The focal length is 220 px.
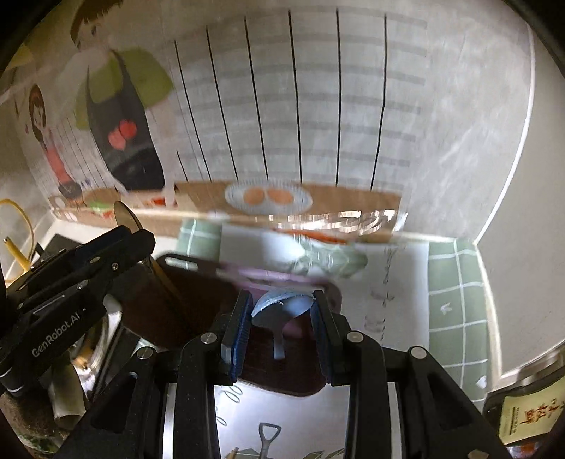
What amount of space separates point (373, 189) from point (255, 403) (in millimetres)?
274

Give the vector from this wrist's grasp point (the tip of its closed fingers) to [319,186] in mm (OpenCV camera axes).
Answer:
(43, -98, 114)

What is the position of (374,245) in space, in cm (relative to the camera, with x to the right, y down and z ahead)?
(11.1, 0.7, 24.4)

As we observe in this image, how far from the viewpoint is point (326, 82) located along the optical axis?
154mm

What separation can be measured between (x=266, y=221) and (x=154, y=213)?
220 millimetres

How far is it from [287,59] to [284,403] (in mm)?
340

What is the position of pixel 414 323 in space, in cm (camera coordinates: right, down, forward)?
(16.4, 10.5, 21.9)

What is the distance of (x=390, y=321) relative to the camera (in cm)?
23.3

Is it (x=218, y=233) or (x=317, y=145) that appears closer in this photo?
(x=317, y=145)

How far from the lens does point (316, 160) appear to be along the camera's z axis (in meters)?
0.220

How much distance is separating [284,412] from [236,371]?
178 mm

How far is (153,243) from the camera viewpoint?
0.134 m

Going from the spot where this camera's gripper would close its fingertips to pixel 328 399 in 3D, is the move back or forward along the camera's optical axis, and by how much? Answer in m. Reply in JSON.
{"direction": "forward", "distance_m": 0.055}

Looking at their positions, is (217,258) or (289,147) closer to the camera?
(289,147)

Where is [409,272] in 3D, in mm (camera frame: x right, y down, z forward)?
(164, 41, 242)

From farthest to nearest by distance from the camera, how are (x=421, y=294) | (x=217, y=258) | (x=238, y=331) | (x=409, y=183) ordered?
(x=217, y=258), (x=421, y=294), (x=409, y=183), (x=238, y=331)

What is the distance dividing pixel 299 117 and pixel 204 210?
0.204m

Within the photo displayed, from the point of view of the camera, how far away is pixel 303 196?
259mm

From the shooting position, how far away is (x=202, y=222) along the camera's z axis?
0.314 metres

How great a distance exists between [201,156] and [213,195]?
6.2 centimetres

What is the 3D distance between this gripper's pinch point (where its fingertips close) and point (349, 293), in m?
0.166

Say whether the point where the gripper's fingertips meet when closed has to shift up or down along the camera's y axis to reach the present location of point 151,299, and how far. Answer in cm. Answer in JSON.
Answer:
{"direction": "down", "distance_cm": 2.1}

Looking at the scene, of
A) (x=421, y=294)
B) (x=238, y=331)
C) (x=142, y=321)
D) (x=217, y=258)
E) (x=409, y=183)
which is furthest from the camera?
(x=217, y=258)

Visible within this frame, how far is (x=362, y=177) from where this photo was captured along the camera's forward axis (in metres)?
0.220

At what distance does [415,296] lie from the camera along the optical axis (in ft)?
0.779

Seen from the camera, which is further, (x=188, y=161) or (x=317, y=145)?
(x=188, y=161)

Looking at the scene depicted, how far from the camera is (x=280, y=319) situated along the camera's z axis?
0.376 feet
